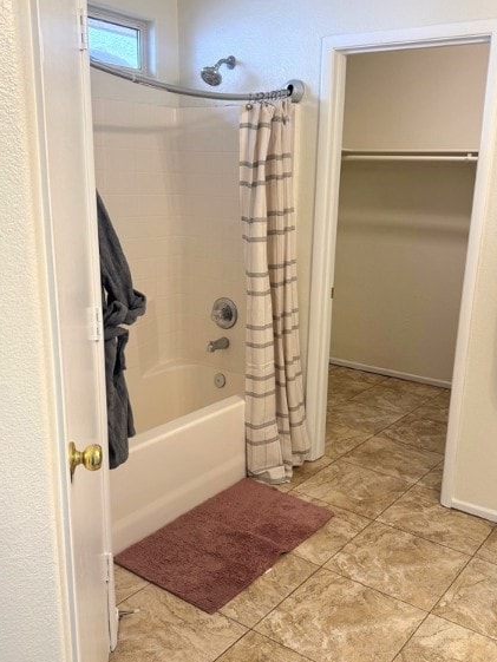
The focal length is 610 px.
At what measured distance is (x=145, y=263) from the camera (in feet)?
11.3

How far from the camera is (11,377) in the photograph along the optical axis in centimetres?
93

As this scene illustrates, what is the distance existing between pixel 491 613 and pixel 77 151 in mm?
2002

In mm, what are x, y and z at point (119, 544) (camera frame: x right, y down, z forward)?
(-506, 844, 2391)

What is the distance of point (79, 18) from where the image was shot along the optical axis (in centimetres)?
147

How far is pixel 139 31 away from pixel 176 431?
2149 millimetres

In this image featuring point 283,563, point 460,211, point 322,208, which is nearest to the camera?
point 283,563

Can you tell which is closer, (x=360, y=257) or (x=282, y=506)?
(x=282, y=506)

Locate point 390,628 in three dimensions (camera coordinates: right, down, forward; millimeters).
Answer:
(483, 1015, 2009)

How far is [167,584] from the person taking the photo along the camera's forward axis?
7.26 ft

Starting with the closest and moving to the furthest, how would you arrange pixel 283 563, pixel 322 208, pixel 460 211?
pixel 283 563, pixel 322 208, pixel 460 211

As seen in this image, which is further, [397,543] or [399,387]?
[399,387]

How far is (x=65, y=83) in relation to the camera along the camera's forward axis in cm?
121

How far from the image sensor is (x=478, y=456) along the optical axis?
2683mm

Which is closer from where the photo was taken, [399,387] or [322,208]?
[322,208]

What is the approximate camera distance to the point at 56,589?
1042mm

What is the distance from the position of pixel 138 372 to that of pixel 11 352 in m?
2.50

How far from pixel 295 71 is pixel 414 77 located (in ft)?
4.79

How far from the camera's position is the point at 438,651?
6.25 feet

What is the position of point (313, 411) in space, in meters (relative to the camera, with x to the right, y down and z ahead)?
(0.34, 0.42, 3.16)

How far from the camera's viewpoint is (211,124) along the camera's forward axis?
328cm

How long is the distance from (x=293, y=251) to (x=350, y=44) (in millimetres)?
942

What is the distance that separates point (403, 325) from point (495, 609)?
2.60 meters
